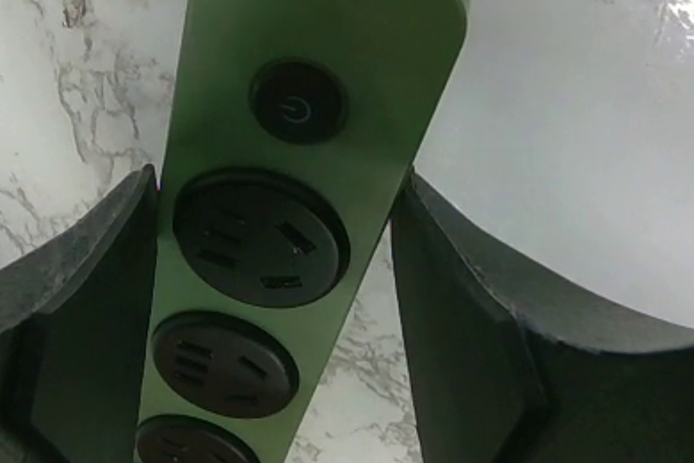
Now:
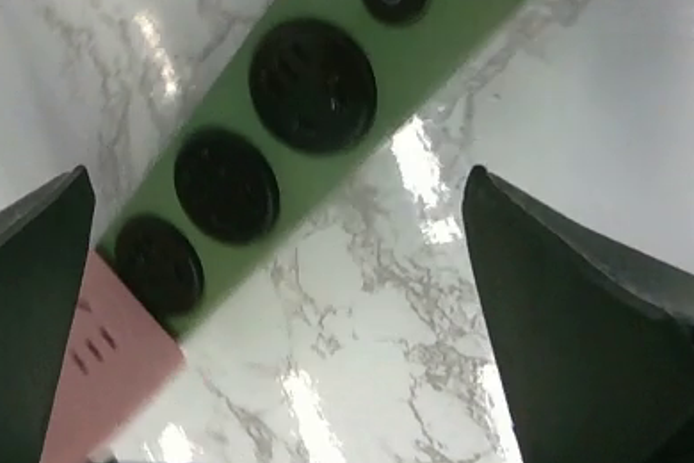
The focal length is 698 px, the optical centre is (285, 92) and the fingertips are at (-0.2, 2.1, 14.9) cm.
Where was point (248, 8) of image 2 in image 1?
[122, 141]
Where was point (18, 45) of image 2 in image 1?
out of view
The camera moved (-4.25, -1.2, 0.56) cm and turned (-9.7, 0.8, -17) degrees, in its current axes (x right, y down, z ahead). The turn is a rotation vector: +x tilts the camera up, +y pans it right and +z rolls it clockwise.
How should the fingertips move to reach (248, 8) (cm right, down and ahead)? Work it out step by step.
Same point in image 1: (122, 141)
Lens distortion: small
Without the rotation = (122, 141) rotated by (9.7, -0.8, 17) degrees = (121, -28)
Parallax in x = 121 - 248 = -127 px
Pixels from centre = 121 - 285 = -164 px
Depth = (focal length · move right - pixels from centre · move ahead) / parallax = (698 · (-4.25) - (-164) · 0.56) / (-127) = (-2966.5 - (-91.84)) / (-127) = -2874.66 / (-127) = 22.6 cm
Right of the camera = (x - centre x) · depth / focal length = (248 - 285) · 22.6 / 698 = -1.2 cm
Down from the camera = (y - centre y) · depth / focal length = (8 - 92) · 22.6 / 698 = -2.7 cm
Offset = (right, down, depth) - fingertips = (-1.2, -2.7, 22.6) - (-0.2, 2.1, 14.9) = (-1.0, -4.8, 7.7) cm
Between the fingers? no
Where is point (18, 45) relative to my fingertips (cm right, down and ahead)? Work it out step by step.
Same point in image 1: out of view, so can't triangulate
Estimated depth ≈ 27.0 cm
Right of the camera = (x - centre x) · depth / focal length = (18 - 285) · 27.0 / 698 = -10.3 cm
Down from the camera = (y - centre y) · depth / focal length = (45 - 92) · 27.0 / 698 = -1.8 cm
Offset = (right, down, depth) - fingertips = (-10.3, -1.8, 27.0) - (-0.2, 2.1, 14.9) = (-10.1, -3.9, 12.1) cm
Between the fingers? no
